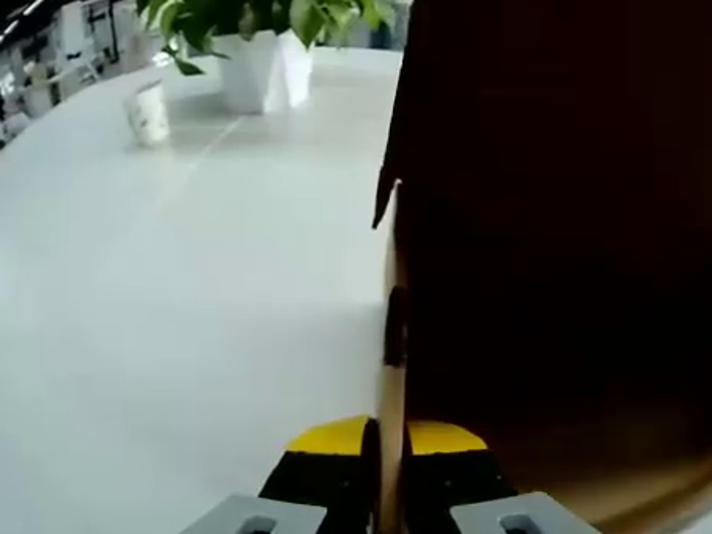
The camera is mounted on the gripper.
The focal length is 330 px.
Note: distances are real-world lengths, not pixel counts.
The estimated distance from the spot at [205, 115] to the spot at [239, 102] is 7.1 centimetres.
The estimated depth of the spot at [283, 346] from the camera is 19.5 centimetres.
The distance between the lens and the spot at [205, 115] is 45.6 centimetres.
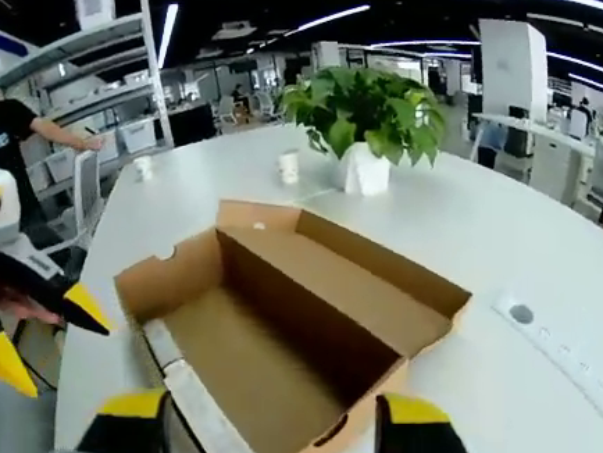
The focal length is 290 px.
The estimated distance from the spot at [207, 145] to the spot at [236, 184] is 77.3 centimetres.
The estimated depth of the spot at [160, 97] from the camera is 181.5 centimetres.
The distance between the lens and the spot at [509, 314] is 31.2 centimetres.
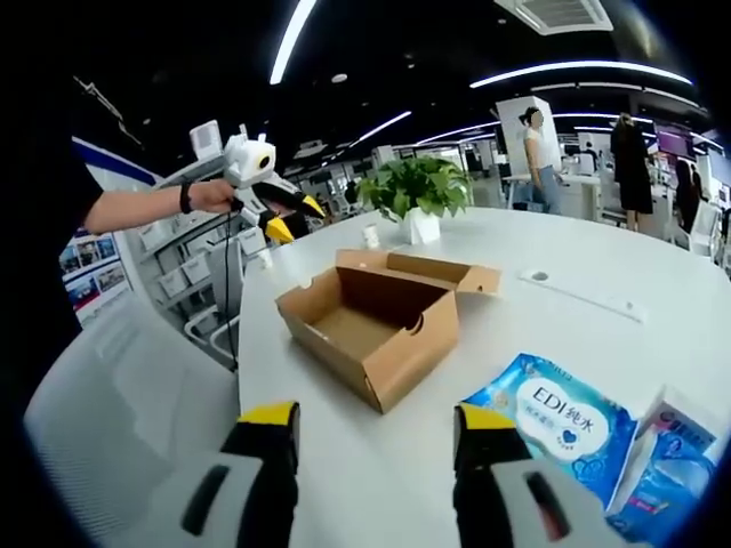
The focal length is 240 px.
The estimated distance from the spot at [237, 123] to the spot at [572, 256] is 413.7 centimetres.
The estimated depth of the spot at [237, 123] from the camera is 249.9 centimetres.
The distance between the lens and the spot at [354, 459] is 21.3 centimetres.
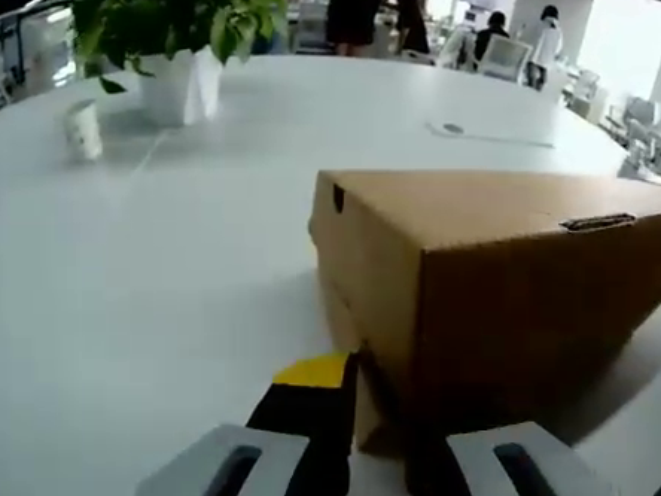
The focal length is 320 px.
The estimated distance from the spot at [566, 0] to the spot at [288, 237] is 660.8 centimetres.
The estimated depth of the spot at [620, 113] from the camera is 278.1 centimetres.
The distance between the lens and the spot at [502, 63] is 228.9 centimetres.
